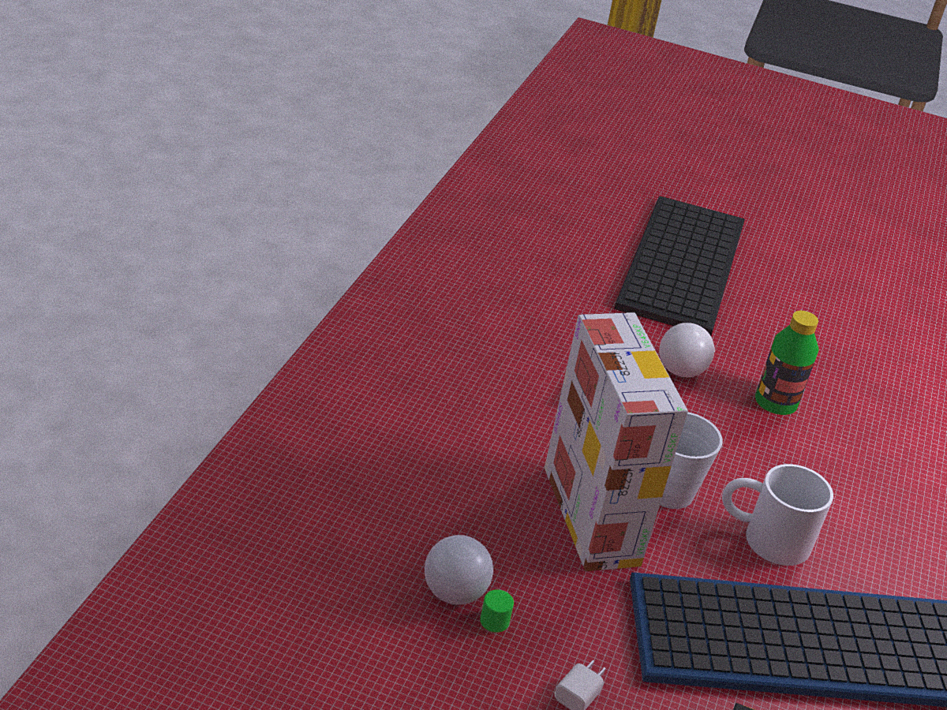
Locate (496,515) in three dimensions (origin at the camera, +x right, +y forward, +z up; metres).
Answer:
(0.025, 1.394, -0.170)

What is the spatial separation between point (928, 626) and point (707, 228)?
2.416 feet

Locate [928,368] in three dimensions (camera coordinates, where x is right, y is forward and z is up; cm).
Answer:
(59.1, 171.2, -1.7)

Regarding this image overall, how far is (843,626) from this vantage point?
131.0 centimetres

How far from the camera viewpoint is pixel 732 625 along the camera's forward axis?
4.243 ft

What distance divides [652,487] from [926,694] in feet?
1.062

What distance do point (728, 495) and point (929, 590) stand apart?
0.760 ft

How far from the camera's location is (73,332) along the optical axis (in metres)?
2.606

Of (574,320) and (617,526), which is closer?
(617,526)

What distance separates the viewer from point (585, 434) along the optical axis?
132.7 cm

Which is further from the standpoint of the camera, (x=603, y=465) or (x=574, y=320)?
(x=574, y=320)

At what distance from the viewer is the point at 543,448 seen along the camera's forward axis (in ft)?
4.884

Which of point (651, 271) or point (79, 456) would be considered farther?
point (79, 456)

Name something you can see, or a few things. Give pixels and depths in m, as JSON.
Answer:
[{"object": "keyboard", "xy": [681, 265], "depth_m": 1.804}, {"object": "cylinder", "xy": [496, 610], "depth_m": 1.250}]

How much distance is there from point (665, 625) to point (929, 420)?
53.6 cm

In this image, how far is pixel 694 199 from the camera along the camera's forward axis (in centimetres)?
198.1

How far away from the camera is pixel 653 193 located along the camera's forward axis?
1.978 m

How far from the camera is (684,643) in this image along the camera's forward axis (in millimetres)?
1266
